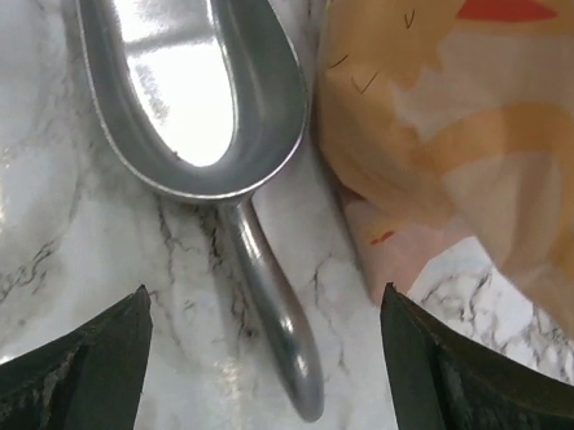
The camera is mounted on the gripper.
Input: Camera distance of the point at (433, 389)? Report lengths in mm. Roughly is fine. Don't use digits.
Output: ninety-six millimetres
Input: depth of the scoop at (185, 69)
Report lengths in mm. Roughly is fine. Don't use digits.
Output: two hundred thirty-three millimetres
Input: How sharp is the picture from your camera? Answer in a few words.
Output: Slightly soft and low-resolution
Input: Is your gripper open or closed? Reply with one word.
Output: Open
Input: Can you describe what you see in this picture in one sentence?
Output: A metal scoop lies on a white marble-patterned surface beside a crumpled orange-brown bag, with two dark gripper fingers at the bottom edge.
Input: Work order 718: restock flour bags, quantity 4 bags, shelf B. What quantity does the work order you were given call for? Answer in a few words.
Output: 4 bags
